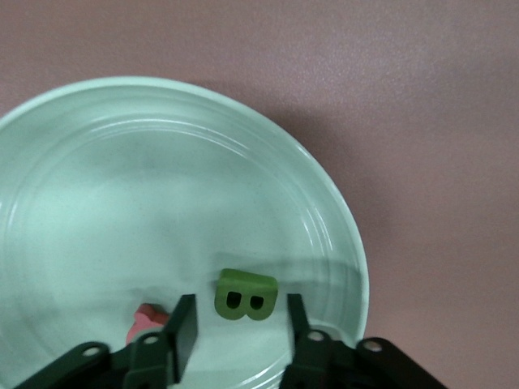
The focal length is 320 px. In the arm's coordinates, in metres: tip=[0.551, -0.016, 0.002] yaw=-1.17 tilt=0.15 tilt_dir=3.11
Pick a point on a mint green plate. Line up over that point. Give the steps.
Mint green plate: pixel (144, 185)
Going straight down, the gripper lands at: (240, 309)
Offset right in the picture ≈ -0.046 m
Offset up in the picture ≈ 0.066 m
Picture right, in the arm's axes = (cos(yaw), sin(yaw)) = (cos(-1.17), sin(-1.17)) = (0.390, -0.921)
Picture up, in the arm's axes = (-sin(yaw), cos(yaw)) = (0.921, 0.390)
Move = offset right * picture right + offset up * picture up = -0.046 * (0.390, -0.921) + 0.066 * (0.921, 0.390) = (0.043, 0.068) m
New position = tip + move = (0.551, -0.016) + (0.043, 0.068) = (0.594, 0.052) m
Distance to move = sqrt(0.043^2 + 0.068^2) = 0.080 m
Lined up before the move (within 0.02 m)? 0.080 >= 0.02, so no
